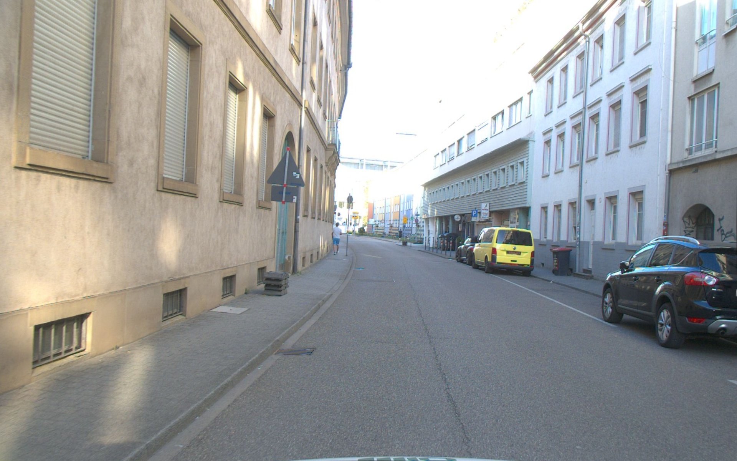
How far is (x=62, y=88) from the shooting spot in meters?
6.04

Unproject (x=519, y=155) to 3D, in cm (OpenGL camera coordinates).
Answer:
(814, 383, -3476)

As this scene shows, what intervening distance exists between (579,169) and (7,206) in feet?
77.6

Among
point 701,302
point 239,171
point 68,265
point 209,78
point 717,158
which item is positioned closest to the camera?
point 68,265

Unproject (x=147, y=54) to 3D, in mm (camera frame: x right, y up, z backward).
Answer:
(-2734, 1976, -7465)

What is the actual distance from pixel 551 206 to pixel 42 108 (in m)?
26.4

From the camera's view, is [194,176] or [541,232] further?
[541,232]

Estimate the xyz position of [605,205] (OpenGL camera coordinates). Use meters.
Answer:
(8.36, 0.74, -22.42)

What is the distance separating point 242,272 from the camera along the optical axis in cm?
1254

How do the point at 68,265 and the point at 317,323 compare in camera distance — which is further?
the point at 317,323

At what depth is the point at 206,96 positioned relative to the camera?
32.1 ft

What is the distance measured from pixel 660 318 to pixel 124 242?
8.17 meters

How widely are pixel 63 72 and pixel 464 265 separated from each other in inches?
963

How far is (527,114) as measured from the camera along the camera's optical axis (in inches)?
1362

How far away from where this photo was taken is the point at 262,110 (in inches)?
543

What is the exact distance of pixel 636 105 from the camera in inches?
793

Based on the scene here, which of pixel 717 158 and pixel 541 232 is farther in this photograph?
pixel 541 232

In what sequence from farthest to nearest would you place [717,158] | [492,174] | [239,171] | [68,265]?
[492,174]
[717,158]
[239,171]
[68,265]

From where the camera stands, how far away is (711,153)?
48.9 ft

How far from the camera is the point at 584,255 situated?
2415 cm

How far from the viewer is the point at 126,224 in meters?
7.13

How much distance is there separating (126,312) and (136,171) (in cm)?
157

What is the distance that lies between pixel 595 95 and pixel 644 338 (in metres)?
15.9
